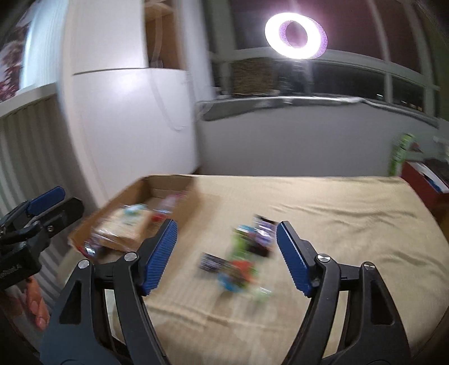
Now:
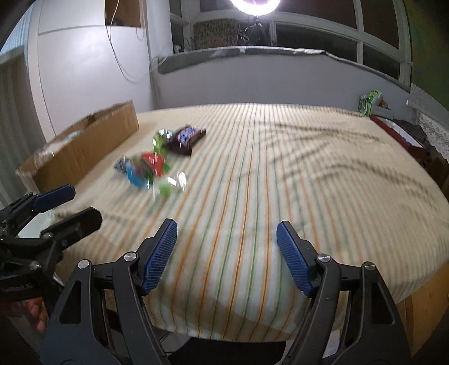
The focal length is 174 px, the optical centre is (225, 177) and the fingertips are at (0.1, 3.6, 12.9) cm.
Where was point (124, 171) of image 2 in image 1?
[212, 272]
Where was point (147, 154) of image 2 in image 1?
[238, 262]
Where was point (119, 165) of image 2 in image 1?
[208, 267]
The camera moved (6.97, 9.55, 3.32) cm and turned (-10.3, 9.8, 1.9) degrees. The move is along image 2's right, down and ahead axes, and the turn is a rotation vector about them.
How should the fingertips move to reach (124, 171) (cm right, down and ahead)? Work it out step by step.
In image 1: (212, 272)
Lens distortion: too large to triangulate
Estimated depth ≈ 19.3 cm
Right of the camera ≈ -12.8 cm
Down from the camera ≈ -0.9 cm
Offset = (right, down, depth) - fingertips = (-12.8, -0.9, 19.3) - (0.1, 3.6, 12.9) = (-12.9, -4.5, 6.4) cm
Is that point where the fingertips would close? no
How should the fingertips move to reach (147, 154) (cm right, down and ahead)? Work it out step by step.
In image 1: (238, 262)
Lens distortion: too large to triangulate
Estimated depth ≈ 18.2 cm
Right of the camera ≈ -8.8 cm
Down from the camera ≈ -2.7 cm
Offset = (right, down, depth) - fingertips = (-8.8, -2.7, 18.2) - (0.1, 3.6, 12.9) = (-8.9, -6.3, 5.3) cm
Is that point where the fingertips would close? no
